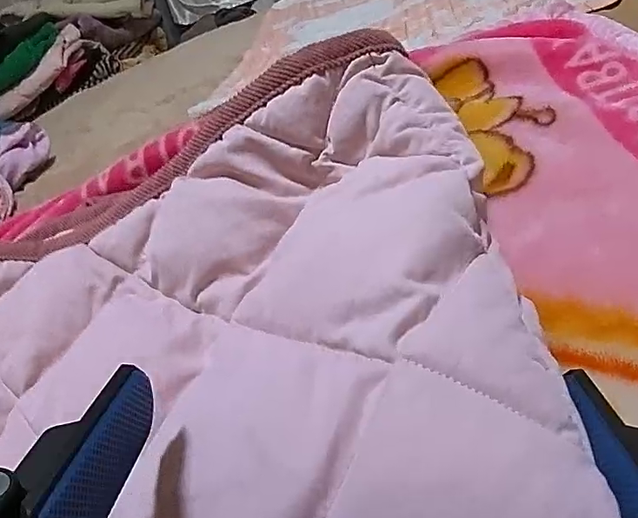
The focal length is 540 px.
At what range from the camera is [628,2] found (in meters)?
0.496

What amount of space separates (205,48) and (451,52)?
998 mm

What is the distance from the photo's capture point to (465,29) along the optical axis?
612mm

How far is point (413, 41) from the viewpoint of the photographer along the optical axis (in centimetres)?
64.2

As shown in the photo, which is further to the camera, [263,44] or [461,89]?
[263,44]

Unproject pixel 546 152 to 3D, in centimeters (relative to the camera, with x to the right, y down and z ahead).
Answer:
(15.3, -7.1, 33.1)

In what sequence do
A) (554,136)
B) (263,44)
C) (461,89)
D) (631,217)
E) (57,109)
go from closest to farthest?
(631,217), (554,136), (461,89), (263,44), (57,109)

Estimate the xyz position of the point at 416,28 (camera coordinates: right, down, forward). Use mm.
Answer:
(135, -324, 692)

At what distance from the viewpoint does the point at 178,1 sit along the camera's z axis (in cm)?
232.1

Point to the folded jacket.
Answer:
[269,443]

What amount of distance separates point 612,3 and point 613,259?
0.451m

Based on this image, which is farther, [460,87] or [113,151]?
[113,151]

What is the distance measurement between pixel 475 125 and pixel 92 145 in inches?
32.36

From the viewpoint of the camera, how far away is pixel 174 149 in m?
0.580

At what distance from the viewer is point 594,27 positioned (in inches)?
17.33

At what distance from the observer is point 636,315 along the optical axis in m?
0.207

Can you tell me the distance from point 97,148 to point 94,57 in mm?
1231

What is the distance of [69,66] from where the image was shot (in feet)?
5.808
